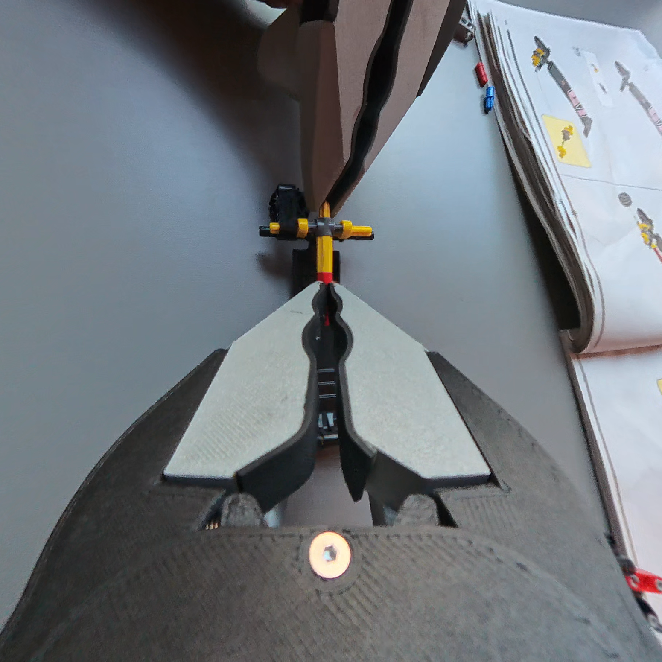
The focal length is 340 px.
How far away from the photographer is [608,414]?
0.21m

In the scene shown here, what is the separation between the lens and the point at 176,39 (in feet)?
0.58

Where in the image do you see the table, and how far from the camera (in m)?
(96,175), 0.154 m

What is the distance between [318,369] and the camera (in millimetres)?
155

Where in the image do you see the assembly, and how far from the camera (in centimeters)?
(324, 237), 15.2 centimeters

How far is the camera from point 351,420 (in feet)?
0.25

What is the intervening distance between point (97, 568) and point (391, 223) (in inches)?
7.36

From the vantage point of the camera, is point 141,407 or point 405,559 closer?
point 405,559

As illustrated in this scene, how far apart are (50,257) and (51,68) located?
0.09m

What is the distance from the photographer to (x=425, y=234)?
0.660ft

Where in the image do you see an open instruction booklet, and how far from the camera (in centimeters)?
(628, 175), 24.6 centimeters

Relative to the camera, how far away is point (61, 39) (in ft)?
0.52

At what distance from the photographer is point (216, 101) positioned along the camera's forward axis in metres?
0.18

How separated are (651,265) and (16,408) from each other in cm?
35.0

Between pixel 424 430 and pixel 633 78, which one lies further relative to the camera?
pixel 633 78

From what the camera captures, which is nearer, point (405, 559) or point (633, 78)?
point (405, 559)

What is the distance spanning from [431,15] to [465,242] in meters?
0.11

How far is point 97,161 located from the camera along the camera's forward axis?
155 mm

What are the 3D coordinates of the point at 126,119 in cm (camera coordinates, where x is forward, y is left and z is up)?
(16.2, 9.9, 10.3)

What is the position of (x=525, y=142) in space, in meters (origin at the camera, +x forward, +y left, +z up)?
(0.221, -0.127, 0.124)

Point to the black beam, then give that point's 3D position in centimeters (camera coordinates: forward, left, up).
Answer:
(300, 268), at (16.5, 1.5, 3.1)
